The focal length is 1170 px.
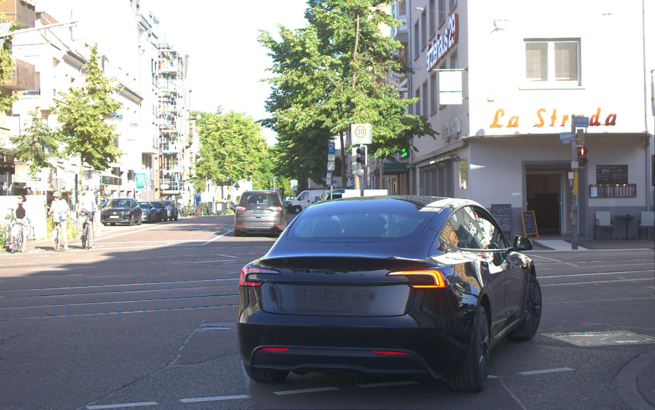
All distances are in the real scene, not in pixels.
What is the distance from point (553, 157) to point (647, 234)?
3780mm

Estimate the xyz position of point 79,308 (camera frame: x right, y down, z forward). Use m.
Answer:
(-3.12, 1.35, 14.89)

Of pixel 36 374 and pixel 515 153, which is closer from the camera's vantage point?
pixel 36 374

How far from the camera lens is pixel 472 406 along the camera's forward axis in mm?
8129

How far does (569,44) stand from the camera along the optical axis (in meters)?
39.3

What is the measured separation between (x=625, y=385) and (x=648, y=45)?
96.5 feet

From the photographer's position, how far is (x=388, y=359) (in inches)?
306

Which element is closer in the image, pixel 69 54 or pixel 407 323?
pixel 407 323

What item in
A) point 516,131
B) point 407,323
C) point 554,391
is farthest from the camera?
point 516,131

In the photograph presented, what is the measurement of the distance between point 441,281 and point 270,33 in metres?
33.3

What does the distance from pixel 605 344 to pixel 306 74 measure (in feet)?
97.1

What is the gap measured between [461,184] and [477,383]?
114 feet

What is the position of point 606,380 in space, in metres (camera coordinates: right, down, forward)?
(2.23, 1.41, 9.27)

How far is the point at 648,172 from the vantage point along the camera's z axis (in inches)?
1446

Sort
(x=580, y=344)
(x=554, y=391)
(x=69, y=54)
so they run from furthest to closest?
1. (x=69, y=54)
2. (x=580, y=344)
3. (x=554, y=391)

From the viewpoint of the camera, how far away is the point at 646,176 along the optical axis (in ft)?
121

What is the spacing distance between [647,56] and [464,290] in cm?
3053

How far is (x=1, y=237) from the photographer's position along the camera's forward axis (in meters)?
36.4

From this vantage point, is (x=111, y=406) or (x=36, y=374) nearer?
(x=111, y=406)

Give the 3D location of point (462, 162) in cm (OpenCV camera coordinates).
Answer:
(500, -141, 4277)

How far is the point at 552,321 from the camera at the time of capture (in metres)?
13.1

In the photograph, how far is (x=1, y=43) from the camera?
3464 cm

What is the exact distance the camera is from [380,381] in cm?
781
